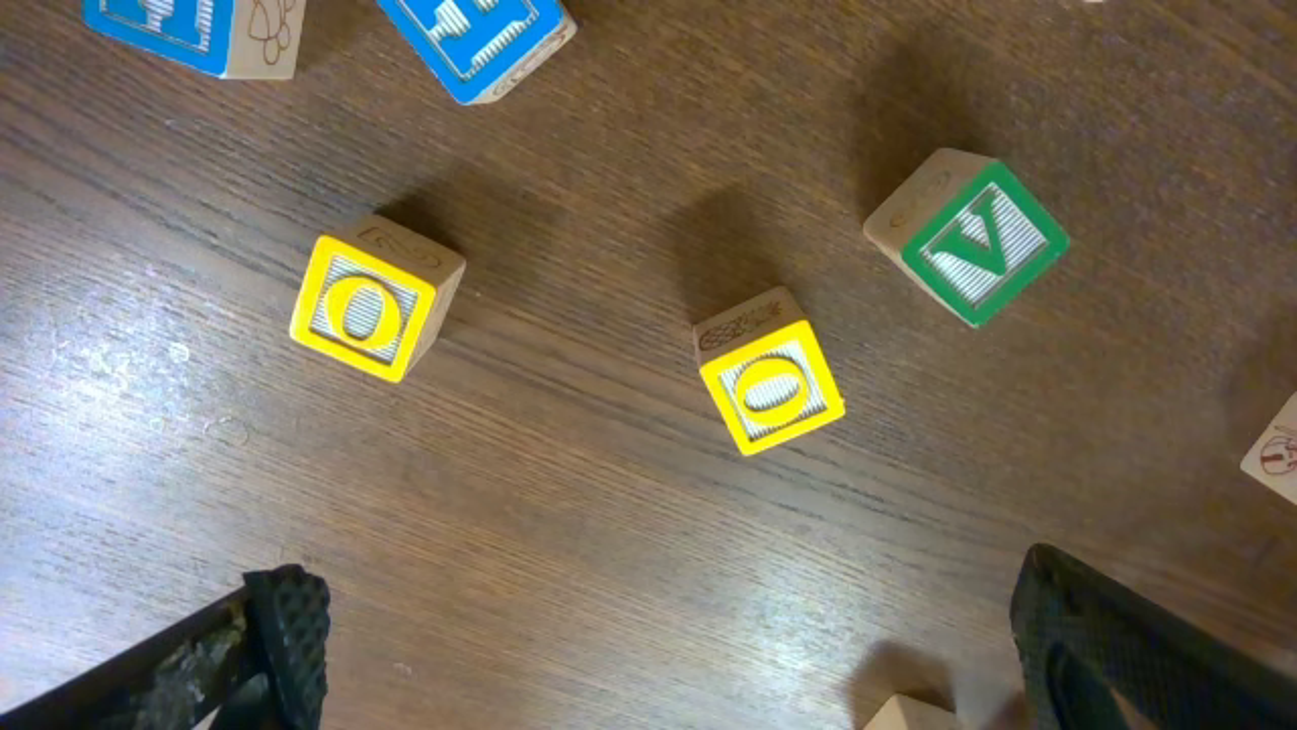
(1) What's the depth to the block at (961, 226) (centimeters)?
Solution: The camera is 15.3 centimeters from the block at (961, 226).
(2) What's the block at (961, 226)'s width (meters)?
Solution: Somewhere near 0.040 meters.
